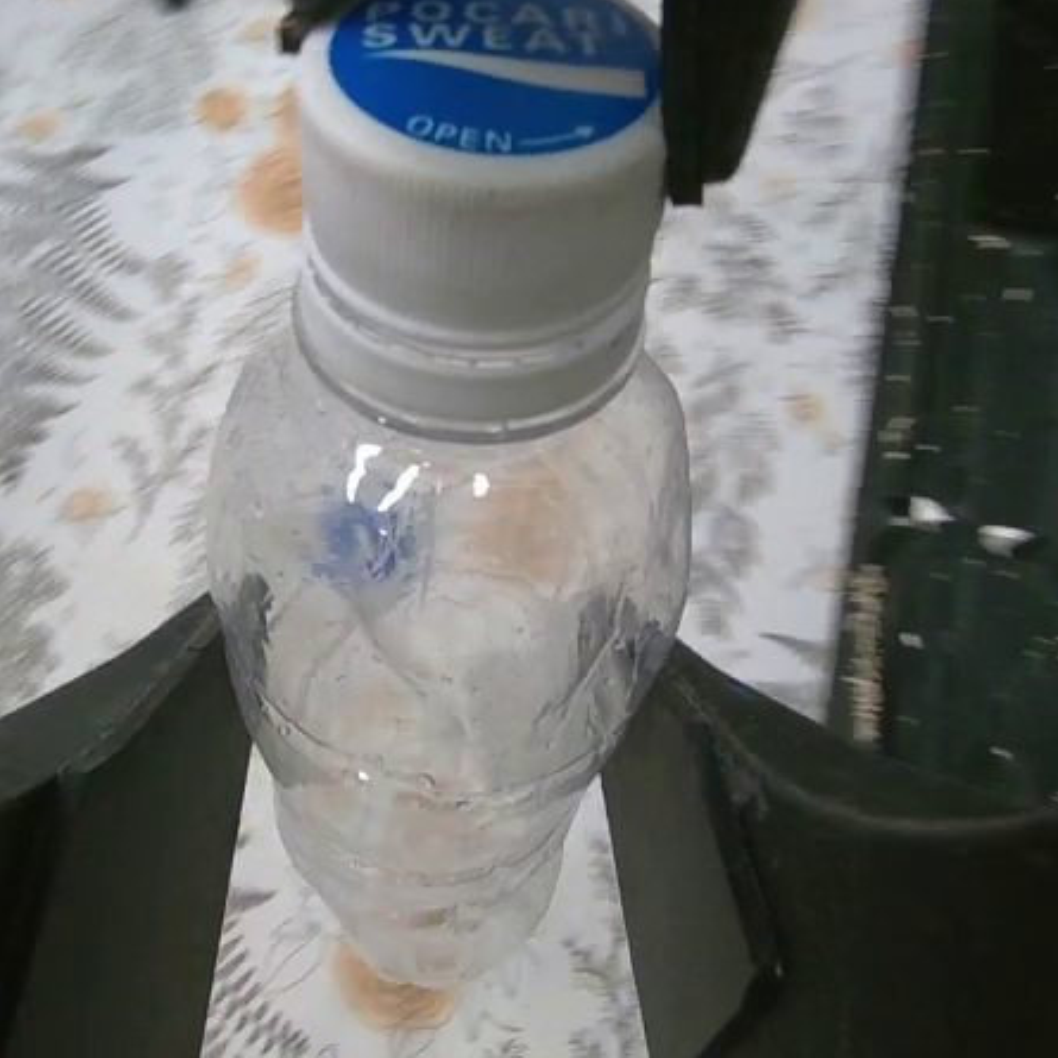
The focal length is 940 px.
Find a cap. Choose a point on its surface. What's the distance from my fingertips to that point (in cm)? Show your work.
Where the fingertips would meet: at (426, 609), depth ≈ 14.9 cm
Cap: at (483, 141), depth ≈ 6.6 cm
Forward = object depth - fingertip depth = 6.6 - 14.9 = -8.3 cm
Right of the fingertips ≈ 0.5 cm
Down from the fingertips ≈ -4.3 cm
Distance = sqrt(forward^2 + right^2 + down^2) = sqrt((-8.3)^2 + 0.5^2 + (-4.3)^2) = 9.4 cm
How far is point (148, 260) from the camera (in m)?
0.376
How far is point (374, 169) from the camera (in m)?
0.068
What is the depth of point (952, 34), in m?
0.394
